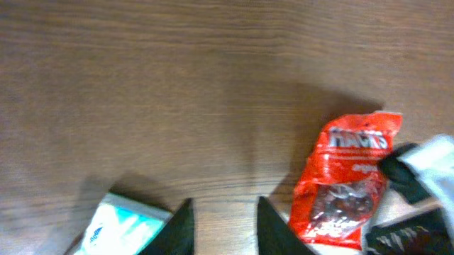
Quick one: fingertip distance to the red bag at [341, 185]? -> 0.186 m.
